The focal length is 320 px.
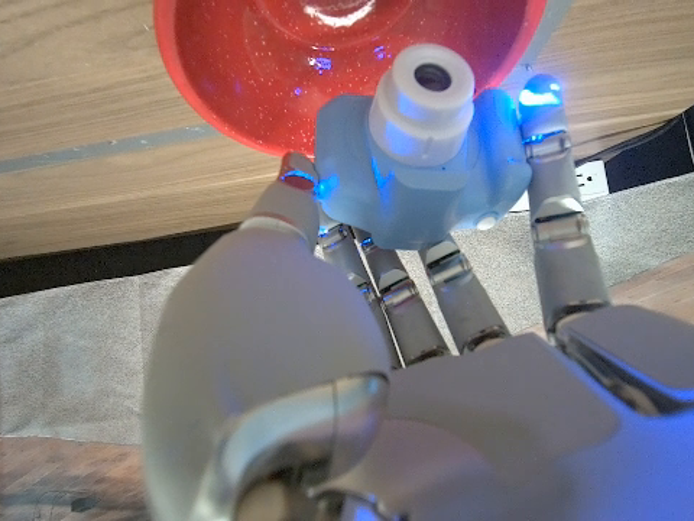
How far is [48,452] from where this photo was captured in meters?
0.471

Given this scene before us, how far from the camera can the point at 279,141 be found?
209 mm

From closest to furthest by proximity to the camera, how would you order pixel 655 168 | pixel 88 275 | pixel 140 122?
pixel 140 122, pixel 655 168, pixel 88 275

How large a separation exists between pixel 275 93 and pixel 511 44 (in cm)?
13.0

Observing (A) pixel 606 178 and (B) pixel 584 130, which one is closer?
(B) pixel 584 130

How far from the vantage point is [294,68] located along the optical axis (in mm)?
202

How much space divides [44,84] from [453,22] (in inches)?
9.95

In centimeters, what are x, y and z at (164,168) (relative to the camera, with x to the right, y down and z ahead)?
(-18.6, -8.5, 32.9)

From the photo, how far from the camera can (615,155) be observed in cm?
44.3

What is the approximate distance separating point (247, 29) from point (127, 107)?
126 millimetres

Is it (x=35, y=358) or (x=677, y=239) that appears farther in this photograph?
(x=35, y=358)

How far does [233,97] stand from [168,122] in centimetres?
11.6

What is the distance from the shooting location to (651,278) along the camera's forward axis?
0.423 m

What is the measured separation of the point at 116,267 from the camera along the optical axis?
0.529m

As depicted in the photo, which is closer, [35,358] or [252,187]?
[252,187]

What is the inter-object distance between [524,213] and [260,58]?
1.329 ft

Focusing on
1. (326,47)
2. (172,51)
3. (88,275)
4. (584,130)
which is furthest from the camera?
(88,275)

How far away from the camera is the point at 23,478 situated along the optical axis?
469mm

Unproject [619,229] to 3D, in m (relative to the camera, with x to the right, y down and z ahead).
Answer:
(0.370, -0.038, 0.437)

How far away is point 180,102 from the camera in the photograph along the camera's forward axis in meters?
0.240

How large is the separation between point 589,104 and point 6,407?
0.847 m

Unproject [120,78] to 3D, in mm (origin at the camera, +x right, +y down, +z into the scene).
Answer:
(-147, -108, 213)

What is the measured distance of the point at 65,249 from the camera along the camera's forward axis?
53.4cm
